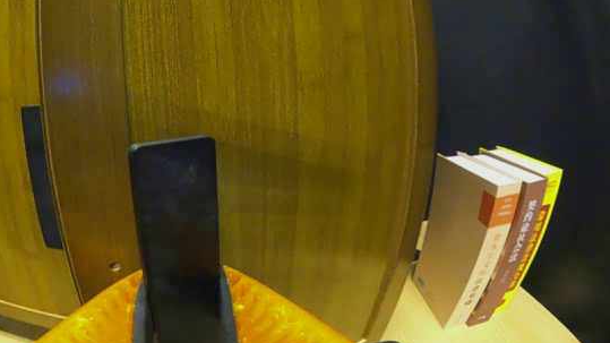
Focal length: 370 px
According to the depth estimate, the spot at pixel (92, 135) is 128mm from the camera.
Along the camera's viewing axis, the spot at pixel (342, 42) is 223mm out.
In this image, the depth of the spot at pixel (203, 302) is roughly 135mm.
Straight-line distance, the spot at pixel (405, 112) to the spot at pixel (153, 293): 246mm.
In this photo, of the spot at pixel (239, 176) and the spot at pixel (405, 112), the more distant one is the spot at pixel (405, 112).
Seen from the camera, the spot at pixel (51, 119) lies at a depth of 114mm.
